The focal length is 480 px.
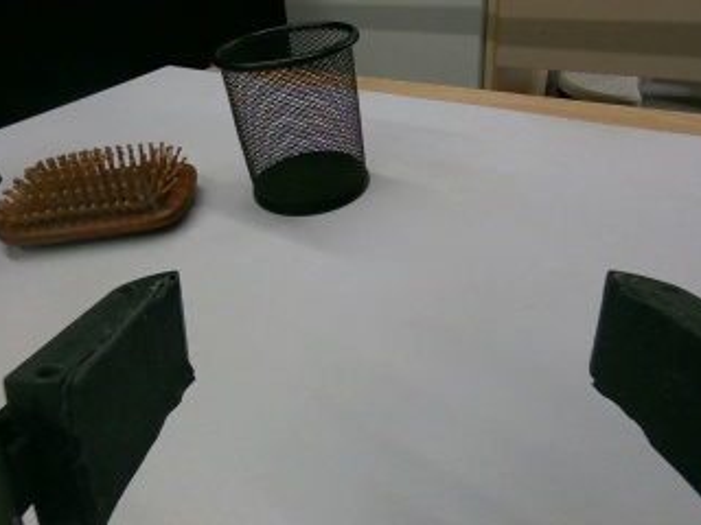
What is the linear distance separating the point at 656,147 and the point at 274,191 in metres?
0.263

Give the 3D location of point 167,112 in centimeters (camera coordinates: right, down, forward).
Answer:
(-19.5, -16.0, 50.4)

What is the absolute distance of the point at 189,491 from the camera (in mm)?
169

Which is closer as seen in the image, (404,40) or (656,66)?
(656,66)

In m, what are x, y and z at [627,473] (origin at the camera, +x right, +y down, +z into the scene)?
(0.091, 0.070, 0.157)

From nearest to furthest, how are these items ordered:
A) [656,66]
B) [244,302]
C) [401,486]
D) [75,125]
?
[401,486]
[244,302]
[75,125]
[656,66]

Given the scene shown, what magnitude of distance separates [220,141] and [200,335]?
9.71 inches

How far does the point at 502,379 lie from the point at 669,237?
0.442ft

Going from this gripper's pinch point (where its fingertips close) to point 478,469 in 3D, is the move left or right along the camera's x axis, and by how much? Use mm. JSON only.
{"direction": "right", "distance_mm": 36}

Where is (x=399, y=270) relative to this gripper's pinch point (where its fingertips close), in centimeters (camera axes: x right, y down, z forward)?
(1.8, -0.2, 14.1)

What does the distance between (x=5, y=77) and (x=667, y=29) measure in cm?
164.1

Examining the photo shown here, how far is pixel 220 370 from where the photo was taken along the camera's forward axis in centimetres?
21.2

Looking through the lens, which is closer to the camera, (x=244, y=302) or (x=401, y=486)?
(x=401, y=486)

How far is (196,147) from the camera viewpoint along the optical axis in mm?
419

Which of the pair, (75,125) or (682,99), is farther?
(682,99)

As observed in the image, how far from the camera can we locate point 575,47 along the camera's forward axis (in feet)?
4.248

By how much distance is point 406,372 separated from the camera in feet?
0.656

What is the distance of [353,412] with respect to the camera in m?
0.187

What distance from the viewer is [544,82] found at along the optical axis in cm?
183.2

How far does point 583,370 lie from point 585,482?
1.88 inches

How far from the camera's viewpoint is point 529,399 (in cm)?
18.3

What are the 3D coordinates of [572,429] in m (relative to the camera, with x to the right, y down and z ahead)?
(0.080, 0.060, 0.171)

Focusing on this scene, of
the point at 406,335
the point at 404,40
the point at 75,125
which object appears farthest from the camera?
the point at 404,40

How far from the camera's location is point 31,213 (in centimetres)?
30.9

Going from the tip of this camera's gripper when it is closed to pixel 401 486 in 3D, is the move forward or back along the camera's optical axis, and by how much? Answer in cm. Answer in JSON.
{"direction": "forward", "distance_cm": 5.0}

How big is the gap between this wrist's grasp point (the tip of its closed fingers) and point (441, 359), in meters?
0.102

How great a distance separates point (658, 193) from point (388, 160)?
17.5 cm
